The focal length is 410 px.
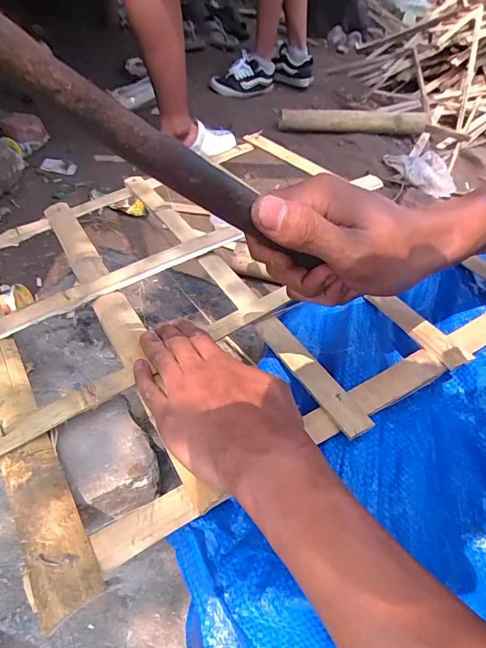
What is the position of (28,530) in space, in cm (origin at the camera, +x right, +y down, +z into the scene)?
(-13.5, 13.1, 24.1)

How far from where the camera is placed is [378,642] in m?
0.149

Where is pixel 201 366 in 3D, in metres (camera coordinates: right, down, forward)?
(-0.030, 0.034, 0.299)

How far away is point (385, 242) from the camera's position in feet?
0.764

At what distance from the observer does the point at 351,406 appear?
303 mm

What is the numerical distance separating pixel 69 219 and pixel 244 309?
0.317 meters

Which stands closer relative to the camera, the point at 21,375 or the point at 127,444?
the point at 127,444

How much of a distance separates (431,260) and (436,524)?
17.7cm

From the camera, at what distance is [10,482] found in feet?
0.879

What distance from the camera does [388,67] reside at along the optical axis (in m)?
1.864

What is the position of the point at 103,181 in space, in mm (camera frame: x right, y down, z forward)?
(-407, -401, 1267)

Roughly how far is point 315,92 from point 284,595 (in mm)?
1831

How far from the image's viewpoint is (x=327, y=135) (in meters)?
1.535

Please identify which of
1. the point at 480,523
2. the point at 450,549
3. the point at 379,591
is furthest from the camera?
the point at 480,523

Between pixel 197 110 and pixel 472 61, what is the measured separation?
43.22 inches

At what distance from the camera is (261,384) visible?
10.98 inches

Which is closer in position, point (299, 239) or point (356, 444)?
point (299, 239)

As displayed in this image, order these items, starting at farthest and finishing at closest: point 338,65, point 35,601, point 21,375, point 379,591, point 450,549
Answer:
point 338,65, point 21,375, point 450,549, point 35,601, point 379,591

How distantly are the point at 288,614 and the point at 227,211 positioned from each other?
0.237 m

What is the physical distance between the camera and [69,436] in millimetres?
313

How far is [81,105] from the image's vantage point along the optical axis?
171 millimetres

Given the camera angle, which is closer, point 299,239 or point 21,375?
point 299,239

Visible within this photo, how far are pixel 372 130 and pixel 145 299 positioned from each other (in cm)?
132.3
